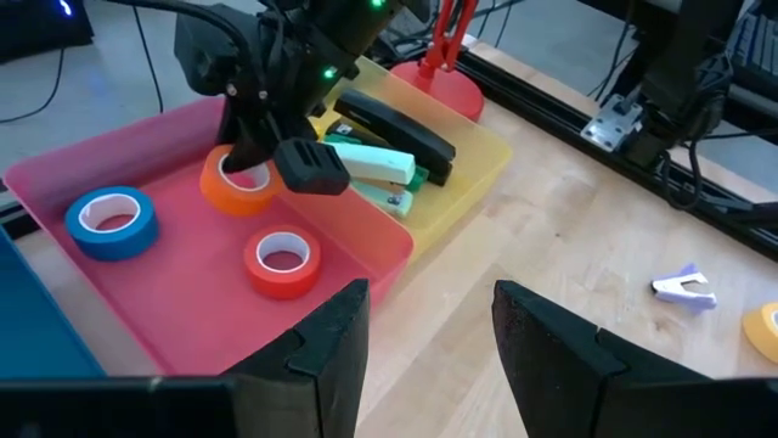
In the approach direction, what's the distance between the fingertips and the black stapler seen at (395, 122)?
1: 21 cm
2: 35 cm
Answer: 2
